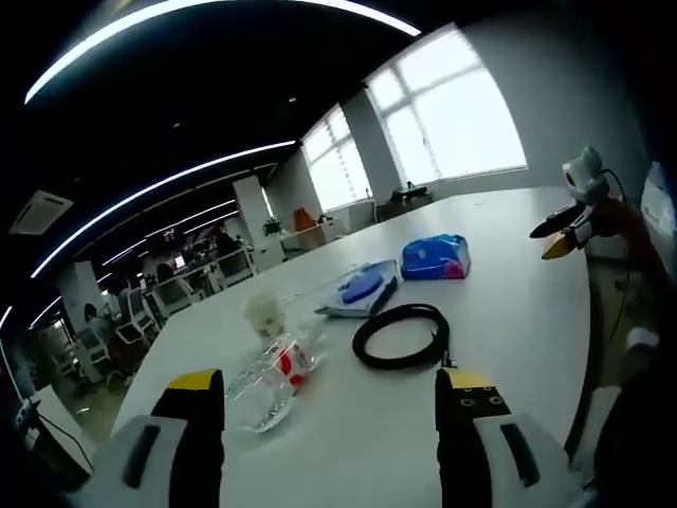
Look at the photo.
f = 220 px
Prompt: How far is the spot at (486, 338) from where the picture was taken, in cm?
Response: 21.4 centimetres.

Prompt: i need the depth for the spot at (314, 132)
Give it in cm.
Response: 437.5 centimetres.

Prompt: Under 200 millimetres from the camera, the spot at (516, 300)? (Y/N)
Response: N.

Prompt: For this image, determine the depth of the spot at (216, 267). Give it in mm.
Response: 2769 millimetres.

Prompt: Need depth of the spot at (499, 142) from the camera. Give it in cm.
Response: 164.1 centimetres.

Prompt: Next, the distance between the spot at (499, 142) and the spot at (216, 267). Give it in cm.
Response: 379.5 centimetres.

